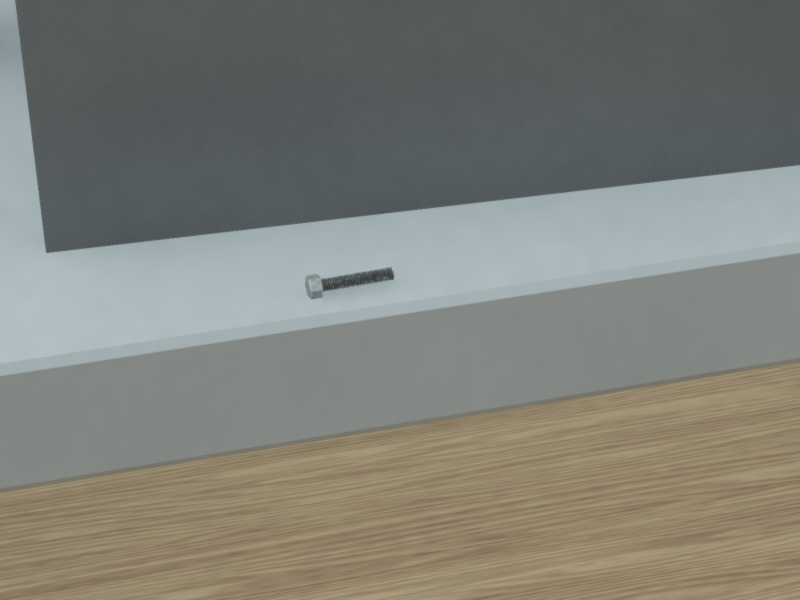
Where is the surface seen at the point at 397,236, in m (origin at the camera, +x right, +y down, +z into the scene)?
(-0.001, -0.015, 0.593)

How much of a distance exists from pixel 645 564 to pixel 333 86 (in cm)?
127.7

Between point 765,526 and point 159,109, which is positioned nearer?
point 159,109

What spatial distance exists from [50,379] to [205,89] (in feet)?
0.30

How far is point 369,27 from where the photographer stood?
1.943ft

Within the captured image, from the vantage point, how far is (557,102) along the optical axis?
60.6 cm

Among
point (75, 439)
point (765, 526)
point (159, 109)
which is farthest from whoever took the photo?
point (765, 526)

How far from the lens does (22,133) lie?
69.1 centimetres

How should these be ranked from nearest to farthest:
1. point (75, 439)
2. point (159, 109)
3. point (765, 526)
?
point (75, 439) < point (159, 109) < point (765, 526)

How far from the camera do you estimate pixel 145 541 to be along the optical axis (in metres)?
1.92

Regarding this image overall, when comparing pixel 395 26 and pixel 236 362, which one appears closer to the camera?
pixel 236 362

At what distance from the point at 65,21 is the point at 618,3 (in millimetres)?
130

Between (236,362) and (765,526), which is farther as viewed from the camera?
(765,526)

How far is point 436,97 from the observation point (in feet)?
1.97

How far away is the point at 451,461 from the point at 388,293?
4.829 ft

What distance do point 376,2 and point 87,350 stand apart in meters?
0.11

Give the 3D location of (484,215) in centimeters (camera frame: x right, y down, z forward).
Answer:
(2.0, -2.0, 60.3)

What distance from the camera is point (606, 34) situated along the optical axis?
602mm

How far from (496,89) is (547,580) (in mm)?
1247

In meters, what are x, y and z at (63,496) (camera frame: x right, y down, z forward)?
(-0.266, 0.155, 2.009)

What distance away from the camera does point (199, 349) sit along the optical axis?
1.778ft

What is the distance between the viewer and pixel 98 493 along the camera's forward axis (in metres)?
2.01

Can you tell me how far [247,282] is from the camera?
57.0 cm
